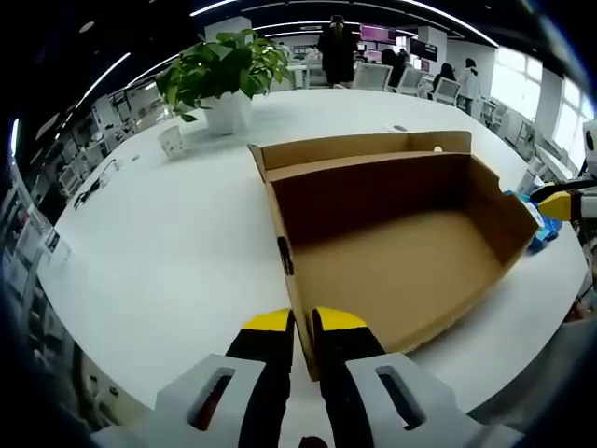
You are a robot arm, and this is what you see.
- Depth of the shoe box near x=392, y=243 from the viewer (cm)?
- 21.2 cm or so.
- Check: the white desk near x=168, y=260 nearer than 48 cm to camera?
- Yes
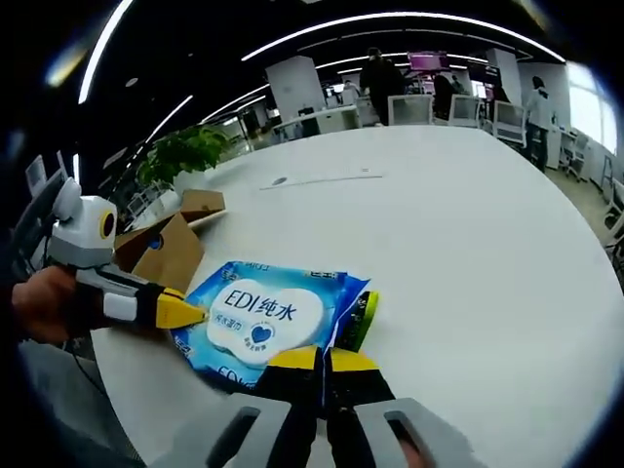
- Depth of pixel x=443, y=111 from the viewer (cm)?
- 164.3 cm or so.
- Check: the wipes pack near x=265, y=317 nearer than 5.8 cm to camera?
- No
